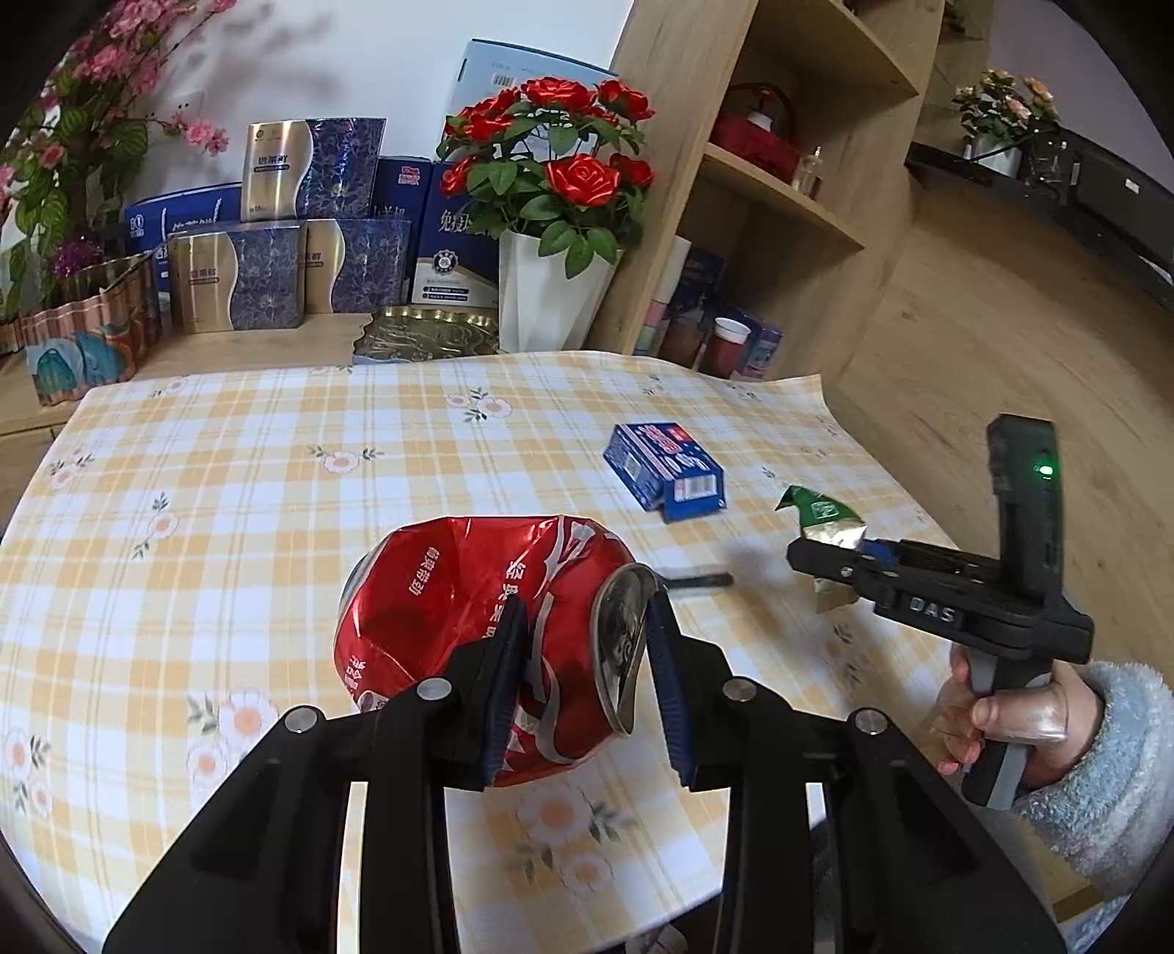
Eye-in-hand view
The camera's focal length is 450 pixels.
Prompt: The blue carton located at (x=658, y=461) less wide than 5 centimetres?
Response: Nope

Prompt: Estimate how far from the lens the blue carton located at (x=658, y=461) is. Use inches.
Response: Approximately 15.5 inches

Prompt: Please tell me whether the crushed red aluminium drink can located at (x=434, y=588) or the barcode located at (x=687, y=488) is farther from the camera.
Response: The barcode

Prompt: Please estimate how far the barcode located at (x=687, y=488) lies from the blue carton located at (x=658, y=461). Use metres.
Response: Approximately 0.034 metres

